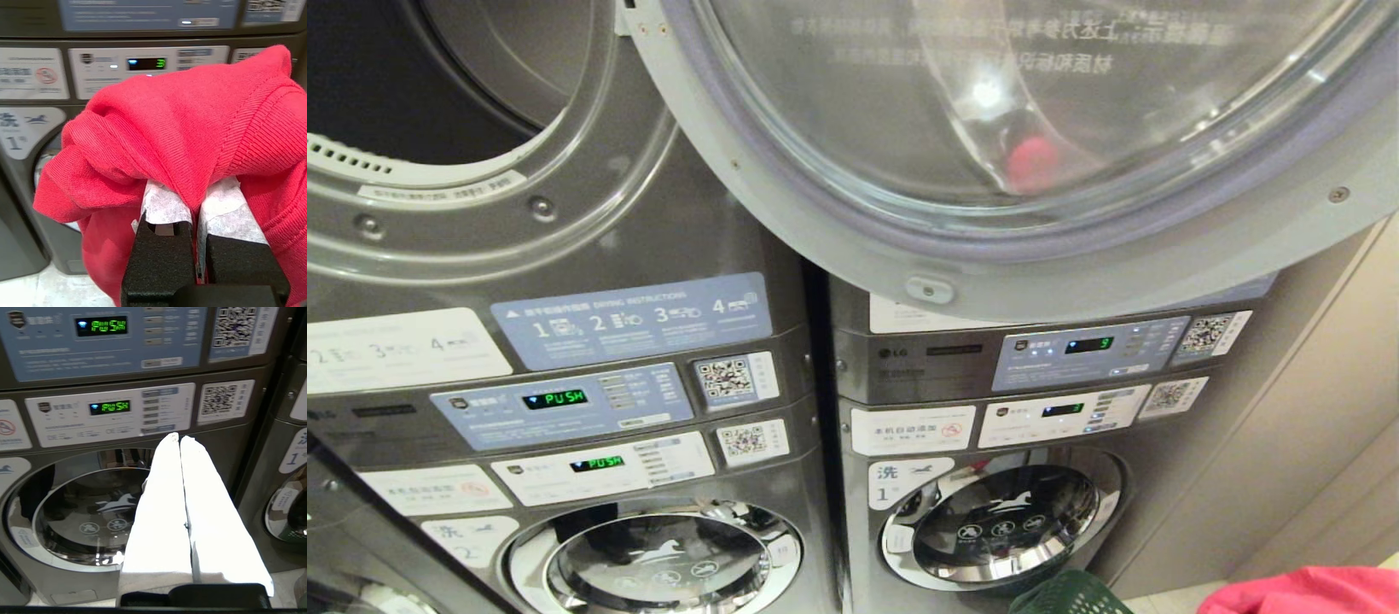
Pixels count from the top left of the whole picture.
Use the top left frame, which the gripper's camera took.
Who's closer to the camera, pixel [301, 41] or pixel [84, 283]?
pixel [301, 41]
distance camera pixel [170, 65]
about 54.8 cm
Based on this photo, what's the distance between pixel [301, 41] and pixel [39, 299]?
about 123.7 cm
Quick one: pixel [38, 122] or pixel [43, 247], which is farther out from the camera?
pixel [43, 247]
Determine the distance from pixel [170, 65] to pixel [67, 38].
about 18.5 cm
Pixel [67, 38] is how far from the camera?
about 49.7 cm
